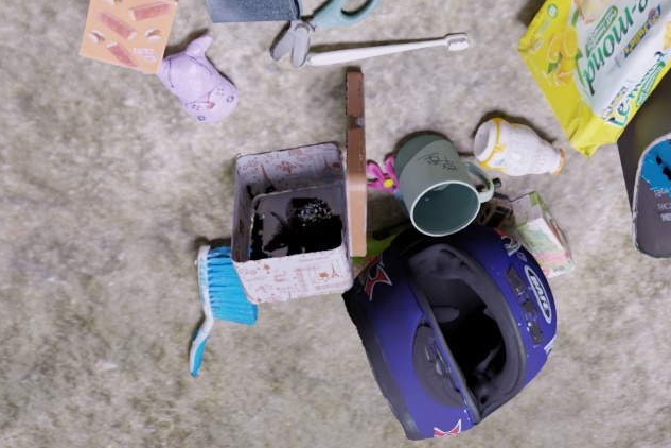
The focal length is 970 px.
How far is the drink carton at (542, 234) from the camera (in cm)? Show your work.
Opposite edges: (518, 197), (563, 274)
True size parallel to the image plane ≈ 11.9 cm
Size in pixels = sqrt((563 - 518)^2 + (274 - 197)^2) = 89 px
Depth = focal length * true size / size in pixels = 970 * 11.9 / 89 = 129.7 cm
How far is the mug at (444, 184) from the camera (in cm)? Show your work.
Opposite edges: (396, 152), (473, 221)
True size parallel to the image plane ≈ 12.5 cm
Size in pixels = sqrt((473 - 396)^2 + (221 - 152)^2) = 103 px
Depth = focal length * true size / size in pixels = 970 * 12.5 / 103 = 117.7 cm
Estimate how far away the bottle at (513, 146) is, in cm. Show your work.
Opposite edges: (474, 136), (563, 163)
True size parallel to the image plane ≈ 11.3 cm
Size in pixels = sqrt((563 - 474)^2 + (163 - 136)^2) = 93 px
Depth = focal length * true size / size in pixels = 970 * 11.3 / 93 = 117.9 cm
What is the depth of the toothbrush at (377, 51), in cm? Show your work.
Opposite edges: (305, 62), (470, 40)
True size parallel to the image plane ≈ 18.4 cm
Size in pixels = sqrt((470 - 305)^2 + (62 - 40)^2) = 166 px
Depth = focal length * true size / size in pixels = 970 * 18.4 / 166 = 107.5 cm
